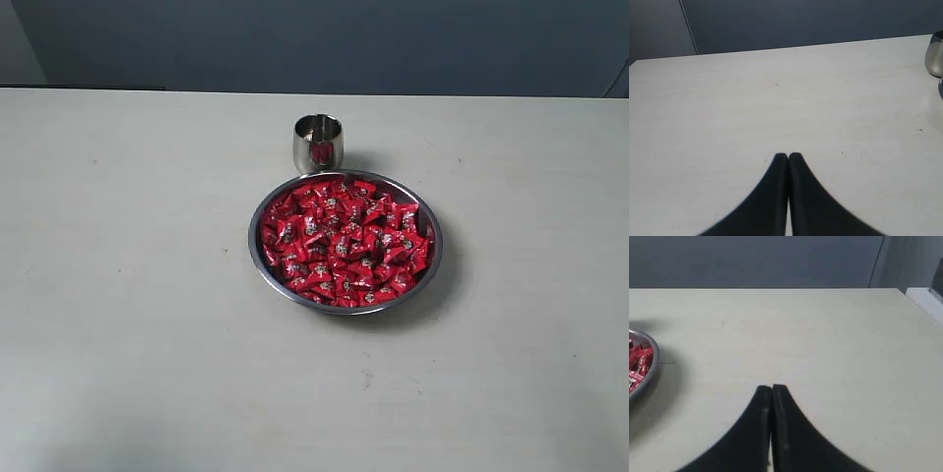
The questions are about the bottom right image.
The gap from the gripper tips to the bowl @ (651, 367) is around 28.9 cm.
